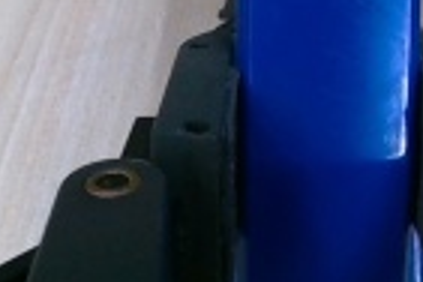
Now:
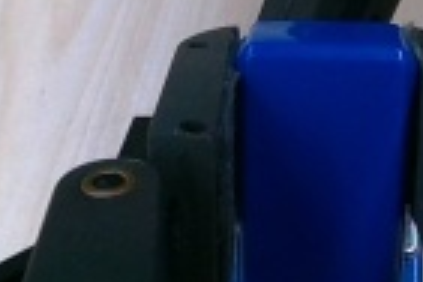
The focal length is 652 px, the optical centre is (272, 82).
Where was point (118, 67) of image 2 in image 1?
out of view
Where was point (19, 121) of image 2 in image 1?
out of view
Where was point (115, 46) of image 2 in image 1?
out of view
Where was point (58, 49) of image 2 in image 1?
out of view
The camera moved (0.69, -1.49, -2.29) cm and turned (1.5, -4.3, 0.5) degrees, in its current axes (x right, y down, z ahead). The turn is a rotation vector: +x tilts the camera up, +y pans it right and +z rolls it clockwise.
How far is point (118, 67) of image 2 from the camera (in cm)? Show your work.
Match in image 1: out of view, so can't triangulate
Depth ≈ 21.6 cm
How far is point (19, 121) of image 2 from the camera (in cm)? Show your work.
Match in image 1: out of view, so can't triangulate
Depth ≈ 21.2 cm
